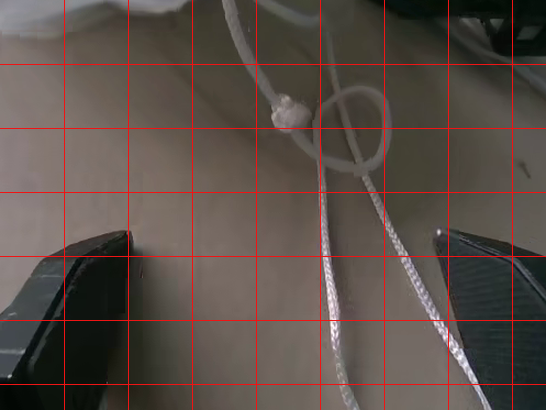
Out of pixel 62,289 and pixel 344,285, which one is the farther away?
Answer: pixel 344,285
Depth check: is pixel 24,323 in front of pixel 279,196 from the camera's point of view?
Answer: yes
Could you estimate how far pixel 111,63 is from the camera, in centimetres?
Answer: about 12.2cm
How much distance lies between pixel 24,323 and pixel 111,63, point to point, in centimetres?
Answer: about 8.6cm
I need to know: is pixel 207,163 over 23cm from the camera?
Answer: no
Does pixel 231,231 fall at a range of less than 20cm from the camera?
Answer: yes
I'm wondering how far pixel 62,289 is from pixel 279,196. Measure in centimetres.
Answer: about 6.8cm
